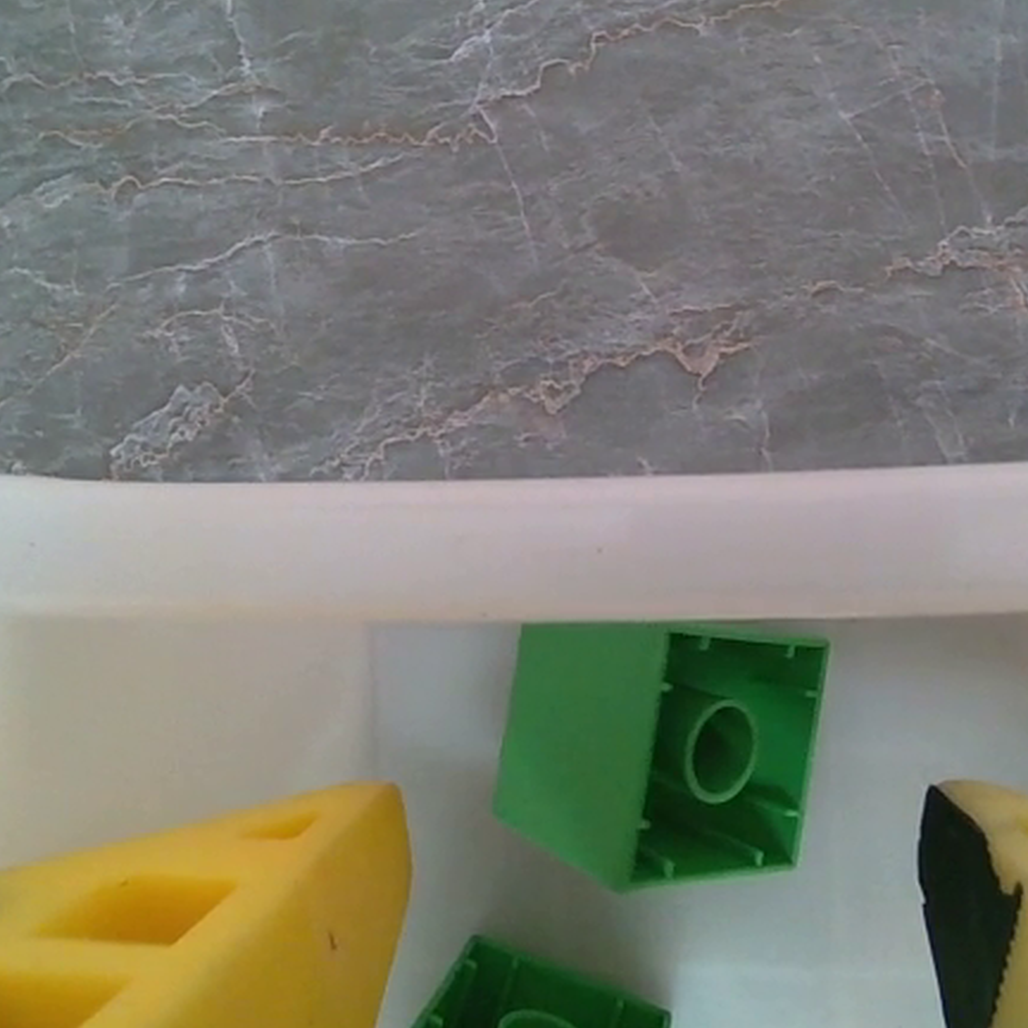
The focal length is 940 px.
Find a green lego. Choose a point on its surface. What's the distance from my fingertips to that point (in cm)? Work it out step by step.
Where the fingertips would meet: at (635, 834), depth ≈ 9.4 cm
Green lego: at (712, 769), depth ≈ 12.0 cm
Forward = object depth − fingertip depth = 12.0 − 9.4 = 2.6 cm
Right of the fingertips ≈ 1.0 cm
Down from the fingertips ≈ 0.1 cm
Straight-line distance = √(forward² + right² + down²) = √(2.6² + 1.0² + 0.1²) = 2.8 cm
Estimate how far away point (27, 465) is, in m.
0.15
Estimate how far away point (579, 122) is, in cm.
15.0
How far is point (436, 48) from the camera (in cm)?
15.3
